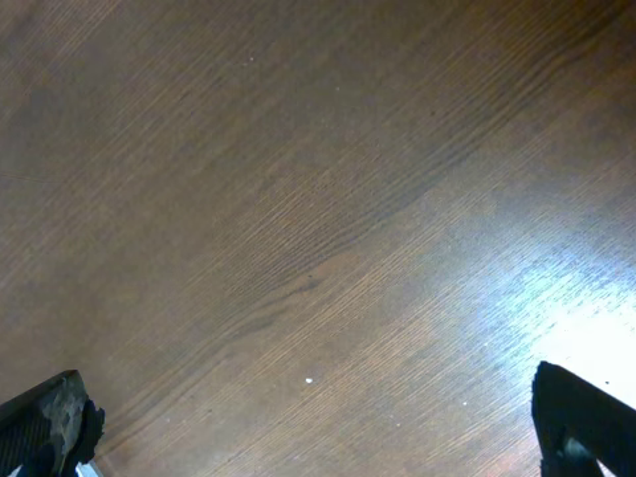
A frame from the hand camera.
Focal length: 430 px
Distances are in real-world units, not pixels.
> Tell me how far it is between point (256,211) and point (76,102).
17.2 centimeters.
> Is point (12,220) less than 20 centimeters from the camera?
No.
> From where this photo was taken, how far away is point (448,159)?
34.3 centimeters.
> Could you estimate how far point (76,102) is from the camera?
33.8 centimeters.
> What distance separates point (374,206) from the camera?
34.8 centimeters.
> I'd like the distance from the camera to point (256,211).
34.9 centimeters.
> Taking depth into account, what's the distance between point (158,237) and point (12,220)?
12.9 centimeters.
